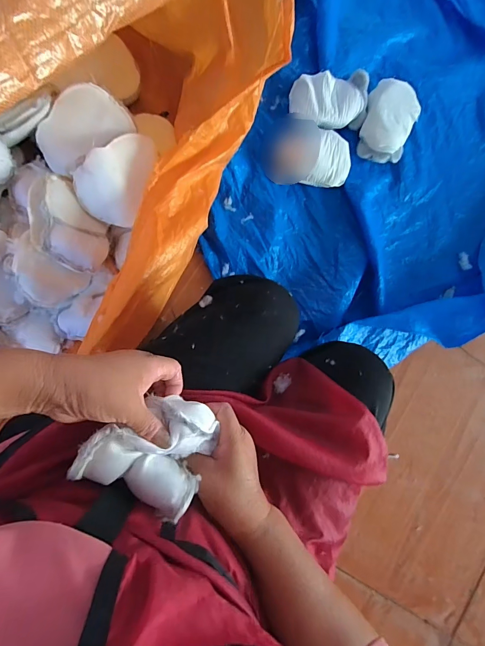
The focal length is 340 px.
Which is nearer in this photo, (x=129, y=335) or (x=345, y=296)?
(x=129, y=335)

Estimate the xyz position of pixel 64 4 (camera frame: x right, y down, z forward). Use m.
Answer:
(-0.157, -0.280, 0.301)

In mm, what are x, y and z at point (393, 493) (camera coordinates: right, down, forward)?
(352, 399, 799)

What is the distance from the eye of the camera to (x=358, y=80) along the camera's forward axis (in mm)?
765

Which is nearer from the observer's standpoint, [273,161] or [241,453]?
[241,453]

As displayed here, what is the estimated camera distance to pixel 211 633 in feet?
0.659

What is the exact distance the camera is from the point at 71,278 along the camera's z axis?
65.9 cm

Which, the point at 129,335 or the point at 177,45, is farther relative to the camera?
the point at 177,45

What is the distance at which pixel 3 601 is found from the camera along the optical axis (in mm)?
177

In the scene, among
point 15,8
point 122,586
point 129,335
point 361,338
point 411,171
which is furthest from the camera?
point 411,171

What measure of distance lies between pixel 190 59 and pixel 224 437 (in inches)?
31.95

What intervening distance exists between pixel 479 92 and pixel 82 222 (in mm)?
1008

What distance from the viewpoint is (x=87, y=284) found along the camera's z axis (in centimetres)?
68.8

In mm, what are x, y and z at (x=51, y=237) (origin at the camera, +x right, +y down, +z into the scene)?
(-333, -149, 596)

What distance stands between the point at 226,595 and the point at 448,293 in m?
0.806

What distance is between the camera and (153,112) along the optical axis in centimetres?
75.7

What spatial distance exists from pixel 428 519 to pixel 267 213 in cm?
80.8

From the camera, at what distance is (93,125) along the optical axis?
624 mm

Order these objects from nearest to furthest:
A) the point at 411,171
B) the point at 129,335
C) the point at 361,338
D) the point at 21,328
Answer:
the point at 129,335 < the point at 21,328 < the point at 361,338 < the point at 411,171

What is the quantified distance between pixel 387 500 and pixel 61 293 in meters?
0.842

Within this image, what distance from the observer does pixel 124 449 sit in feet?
0.998

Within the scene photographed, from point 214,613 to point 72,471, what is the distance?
0.525ft

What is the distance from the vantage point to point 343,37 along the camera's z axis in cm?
81.6
